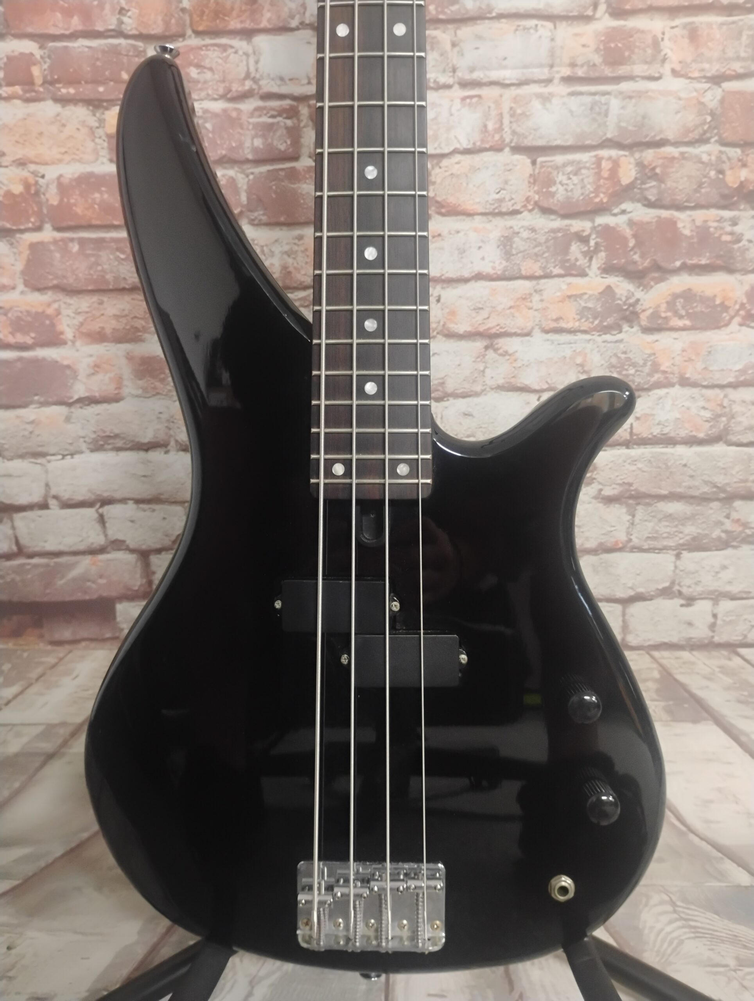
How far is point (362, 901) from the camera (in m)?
0.435
